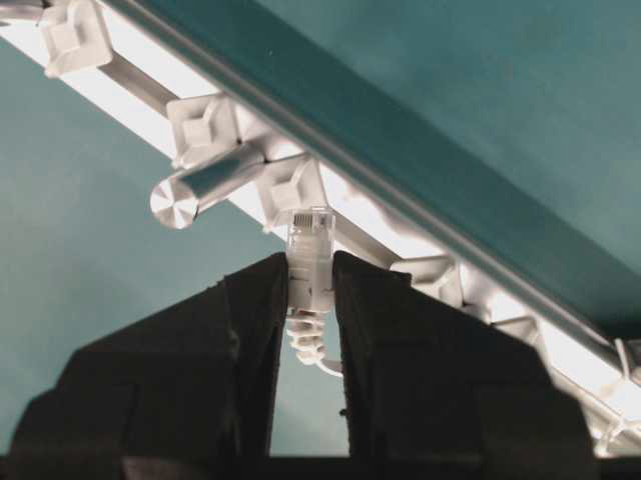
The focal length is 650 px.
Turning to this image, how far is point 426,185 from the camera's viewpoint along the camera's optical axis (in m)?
0.218

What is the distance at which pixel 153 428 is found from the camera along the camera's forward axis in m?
0.070

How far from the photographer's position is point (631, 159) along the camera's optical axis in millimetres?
201

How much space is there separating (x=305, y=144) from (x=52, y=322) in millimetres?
147

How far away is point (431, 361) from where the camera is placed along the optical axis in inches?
3.31

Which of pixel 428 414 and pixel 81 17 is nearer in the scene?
pixel 428 414

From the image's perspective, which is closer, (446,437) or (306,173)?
(446,437)

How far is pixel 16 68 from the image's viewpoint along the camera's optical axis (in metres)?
0.242

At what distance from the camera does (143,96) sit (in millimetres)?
200

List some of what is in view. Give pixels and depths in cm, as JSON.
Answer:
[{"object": "round post", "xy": [197, 189], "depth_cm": 15.3}, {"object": "diamond-shaped pin", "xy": [295, 186], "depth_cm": 18.9}]

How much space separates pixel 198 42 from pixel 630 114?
14.0 cm

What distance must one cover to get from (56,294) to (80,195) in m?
0.046

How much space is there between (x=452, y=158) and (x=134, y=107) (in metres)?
0.102

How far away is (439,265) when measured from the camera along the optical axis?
0.193 metres

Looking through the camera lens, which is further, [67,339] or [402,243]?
[67,339]

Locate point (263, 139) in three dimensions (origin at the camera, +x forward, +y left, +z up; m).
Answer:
(0.195, 0.016, 0.033)

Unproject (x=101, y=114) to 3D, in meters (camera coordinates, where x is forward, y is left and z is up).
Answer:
(0.239, 0.079, 0.050)

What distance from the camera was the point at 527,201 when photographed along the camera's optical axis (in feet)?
0.696
